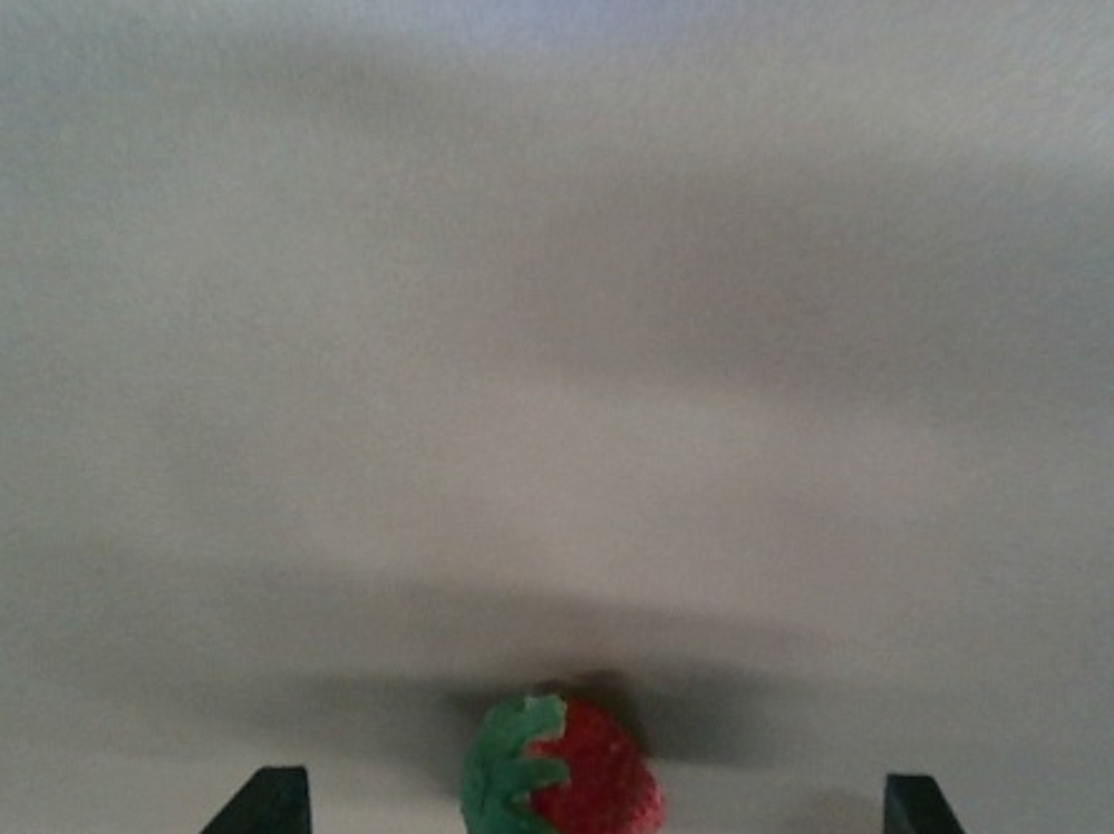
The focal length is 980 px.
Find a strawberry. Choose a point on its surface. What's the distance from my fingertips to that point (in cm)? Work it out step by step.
Where the fingertips would meet: pixel (607, 794), depth ≈ 16.4 cm
Strawberry: pixel (560, 794), depth ≈ 15.4 cm
Ahead = object depth − fingertip depth = 15.4 − 16.4 = -1.0 cm
Right of the fingertips ≈ -0.7 cm
Down from the fingertips ≈ -0.3 cm
Straight-line distance = √(ahead² + right² + down²) = √((-1.0)² + (-0.7)² + (-0.3)²) = 1.3 cm
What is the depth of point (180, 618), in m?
0.167
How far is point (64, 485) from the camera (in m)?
0.157
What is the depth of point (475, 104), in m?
0.138
